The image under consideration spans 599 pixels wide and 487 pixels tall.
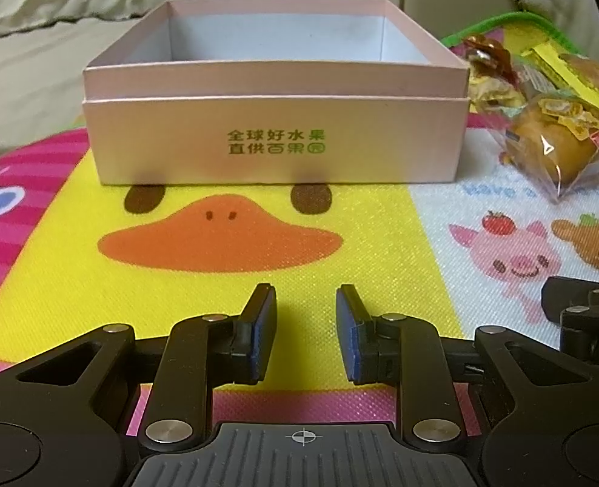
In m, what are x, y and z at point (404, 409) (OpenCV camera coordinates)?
(0.017, 0.027, 0.069)

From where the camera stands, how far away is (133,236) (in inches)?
7.96

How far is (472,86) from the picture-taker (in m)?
0.331

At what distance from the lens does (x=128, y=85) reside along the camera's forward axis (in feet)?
0.658

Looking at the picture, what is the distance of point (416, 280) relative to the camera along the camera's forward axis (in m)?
0.186

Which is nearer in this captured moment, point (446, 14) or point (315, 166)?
point (315, 166)

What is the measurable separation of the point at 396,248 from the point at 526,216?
3.18 inches

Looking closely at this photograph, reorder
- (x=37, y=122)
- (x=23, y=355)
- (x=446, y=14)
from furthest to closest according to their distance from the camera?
1. (x=37, y=122)
2. (x=446, y=14)
3. (x=23, y=355)

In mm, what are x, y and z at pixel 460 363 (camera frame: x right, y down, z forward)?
(34, 26, 91)

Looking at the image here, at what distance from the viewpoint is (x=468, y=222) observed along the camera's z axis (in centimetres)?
21.7

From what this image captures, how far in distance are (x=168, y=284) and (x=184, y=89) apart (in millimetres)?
93

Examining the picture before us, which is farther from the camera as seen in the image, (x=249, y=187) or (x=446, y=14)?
(x=446, y=14)

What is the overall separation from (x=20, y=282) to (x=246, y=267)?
101 mm

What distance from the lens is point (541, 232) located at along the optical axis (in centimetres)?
21.0

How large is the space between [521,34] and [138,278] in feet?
1.605

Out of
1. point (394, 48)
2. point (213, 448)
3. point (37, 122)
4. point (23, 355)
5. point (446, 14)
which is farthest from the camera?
point (37, 122)

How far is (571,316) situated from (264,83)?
0.163 meters

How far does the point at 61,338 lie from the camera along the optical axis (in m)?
0.153

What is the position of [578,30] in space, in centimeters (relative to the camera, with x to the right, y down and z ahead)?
(34.6, -25.0, 43.3)

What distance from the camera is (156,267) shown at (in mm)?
188

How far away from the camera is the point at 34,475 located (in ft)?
0.158

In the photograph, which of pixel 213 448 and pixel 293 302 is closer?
pixel 213 448
